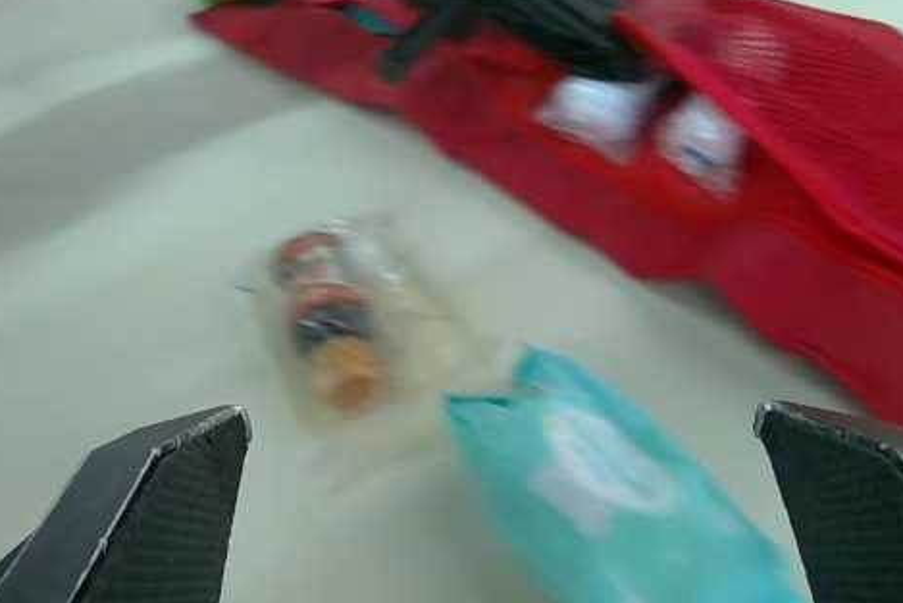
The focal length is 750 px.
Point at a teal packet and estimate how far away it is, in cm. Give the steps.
Position in the image: (619, 523)
Edges: (550, 594), (686, 450)
Apparent size = √((686 - 550)² + (594 - 450)²) = 198 px
Actual size ≈ 5.0 cm
Depth = focal length × actual size / apparent size = 750 × 5.0 / 198 = 18.9 cm
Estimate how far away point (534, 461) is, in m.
0.190
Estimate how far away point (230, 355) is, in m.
0.246
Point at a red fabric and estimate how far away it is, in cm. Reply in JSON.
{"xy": [875, 245], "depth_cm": 23.0}
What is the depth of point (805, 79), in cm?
28.8
